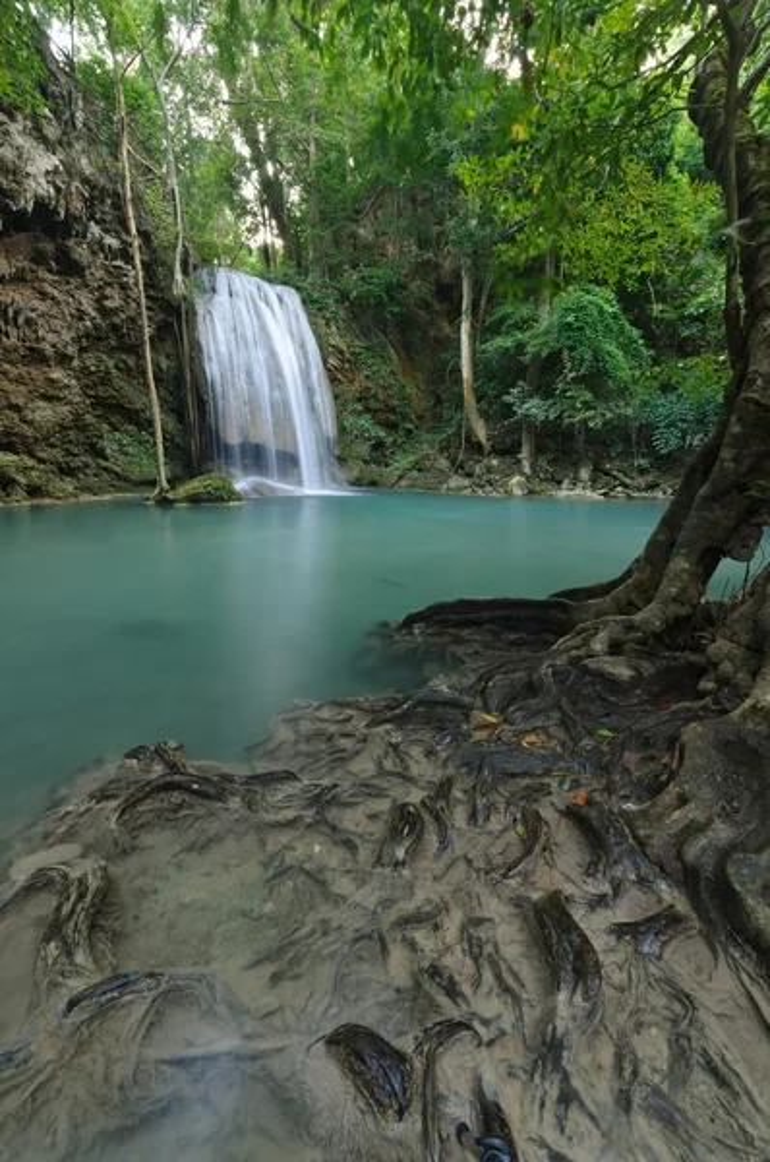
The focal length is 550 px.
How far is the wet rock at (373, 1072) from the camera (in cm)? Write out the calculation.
Opposite edges: (334, 1028), (403, 1118)
Actual span ≈ 22.7 cm
Span in the image = √((403 - 334)² + (1118 - 1028)²) = 113 px
Depth = focal length · actual span / span in the image = 550 · 22.7 / 113 = 110.5 cm
